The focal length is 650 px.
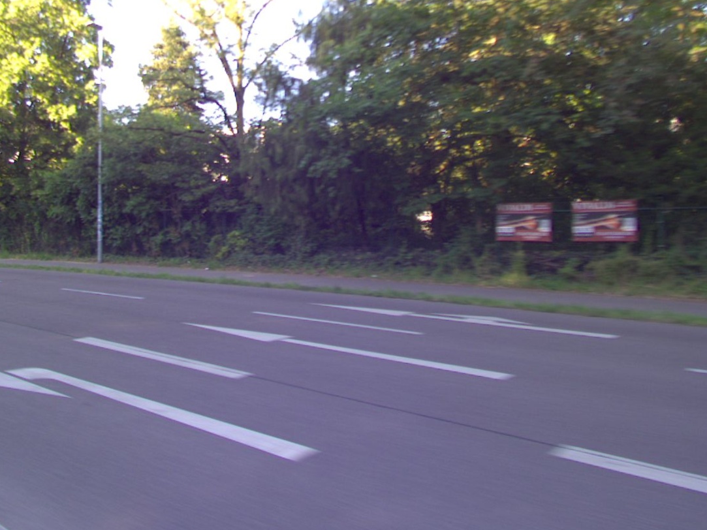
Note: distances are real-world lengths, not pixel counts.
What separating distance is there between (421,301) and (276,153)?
7611mm

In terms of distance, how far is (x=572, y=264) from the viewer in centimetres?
1469

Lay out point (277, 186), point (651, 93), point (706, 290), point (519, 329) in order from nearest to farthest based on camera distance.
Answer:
point (519, 329)
point (706, 290)
point (651, 93)
point (277, 186)

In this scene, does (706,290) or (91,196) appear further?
(91,196)

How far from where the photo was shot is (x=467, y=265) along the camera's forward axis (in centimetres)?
1642

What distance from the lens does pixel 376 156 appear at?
17195mm

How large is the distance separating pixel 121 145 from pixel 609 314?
16794 millimetres

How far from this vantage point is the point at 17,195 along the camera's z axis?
29.1 m

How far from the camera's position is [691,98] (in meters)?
14.2

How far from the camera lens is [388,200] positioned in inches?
703

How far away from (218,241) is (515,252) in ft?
30.7

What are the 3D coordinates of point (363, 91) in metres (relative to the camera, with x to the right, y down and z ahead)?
(0.23, -3.95, 15.21)

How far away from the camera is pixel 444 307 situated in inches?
427

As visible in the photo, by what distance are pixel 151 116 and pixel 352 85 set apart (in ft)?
28.6

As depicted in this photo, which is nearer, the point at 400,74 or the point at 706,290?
the point at 706,290

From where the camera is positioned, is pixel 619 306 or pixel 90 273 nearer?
pixel 619 306

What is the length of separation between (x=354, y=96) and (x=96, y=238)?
1391 cm

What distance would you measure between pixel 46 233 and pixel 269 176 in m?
13.1

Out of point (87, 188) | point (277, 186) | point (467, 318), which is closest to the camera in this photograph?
point (467, 318)

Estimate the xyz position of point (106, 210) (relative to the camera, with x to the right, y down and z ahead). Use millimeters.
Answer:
(-9308, -1971, 23454)

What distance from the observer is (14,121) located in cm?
2678

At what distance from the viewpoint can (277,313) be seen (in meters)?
10.0

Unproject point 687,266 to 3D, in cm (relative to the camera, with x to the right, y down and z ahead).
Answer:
(632, -1, 1381)
